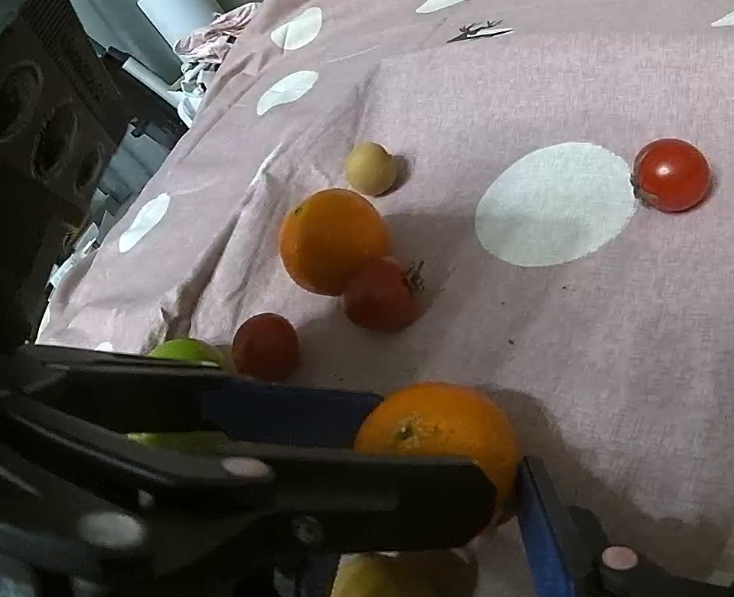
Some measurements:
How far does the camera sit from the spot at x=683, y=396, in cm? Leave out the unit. 10.1
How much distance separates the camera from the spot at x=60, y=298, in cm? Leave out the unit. 44.5
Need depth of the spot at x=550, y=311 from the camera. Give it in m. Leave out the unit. 0.147
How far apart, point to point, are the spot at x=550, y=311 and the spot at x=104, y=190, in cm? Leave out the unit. 254.8
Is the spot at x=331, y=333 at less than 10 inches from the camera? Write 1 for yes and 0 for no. 1
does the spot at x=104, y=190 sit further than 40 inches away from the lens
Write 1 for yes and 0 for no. 1
